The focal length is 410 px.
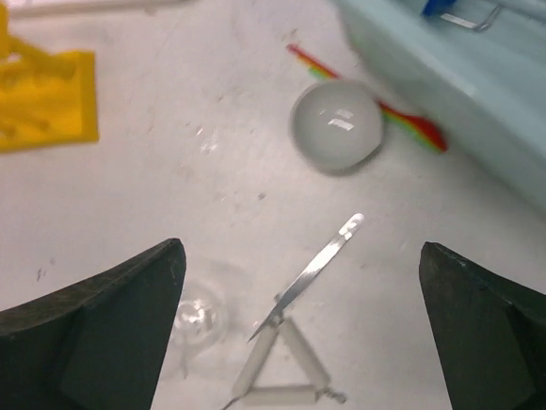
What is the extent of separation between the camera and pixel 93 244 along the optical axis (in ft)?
1.142

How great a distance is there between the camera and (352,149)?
0.287 meters

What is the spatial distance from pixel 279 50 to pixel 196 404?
0.282 meters

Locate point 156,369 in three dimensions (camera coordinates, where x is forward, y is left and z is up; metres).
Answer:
(0.127, 0.035, -0.050)

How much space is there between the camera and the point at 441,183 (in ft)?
0.943

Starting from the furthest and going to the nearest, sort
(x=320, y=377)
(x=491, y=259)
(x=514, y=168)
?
(x=320, y=377) → (x=491, y=259) → (x=514, y=168)

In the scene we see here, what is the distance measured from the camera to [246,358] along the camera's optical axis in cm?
31.3

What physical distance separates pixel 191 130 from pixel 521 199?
0.834 feet

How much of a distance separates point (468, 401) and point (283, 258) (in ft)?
0.702

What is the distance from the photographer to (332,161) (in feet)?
0.948

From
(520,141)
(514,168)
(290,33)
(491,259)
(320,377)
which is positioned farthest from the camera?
(290,33)

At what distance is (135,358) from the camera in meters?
0.110

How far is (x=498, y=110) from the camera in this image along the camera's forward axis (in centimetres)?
14.9

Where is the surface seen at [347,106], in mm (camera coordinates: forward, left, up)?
(289, -54, 70)

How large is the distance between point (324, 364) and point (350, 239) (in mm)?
93

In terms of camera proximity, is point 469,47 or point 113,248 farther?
point 113,248

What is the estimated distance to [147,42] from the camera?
0.349m

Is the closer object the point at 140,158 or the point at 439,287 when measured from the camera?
the point at 439,287

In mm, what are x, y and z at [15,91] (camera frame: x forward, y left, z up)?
(358, 215, 95)

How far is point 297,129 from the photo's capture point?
0.293 meters

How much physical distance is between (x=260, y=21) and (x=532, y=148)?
246 millimetres

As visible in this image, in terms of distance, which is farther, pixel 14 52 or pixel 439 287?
pixel 14 52

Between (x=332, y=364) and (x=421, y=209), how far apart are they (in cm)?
13.0
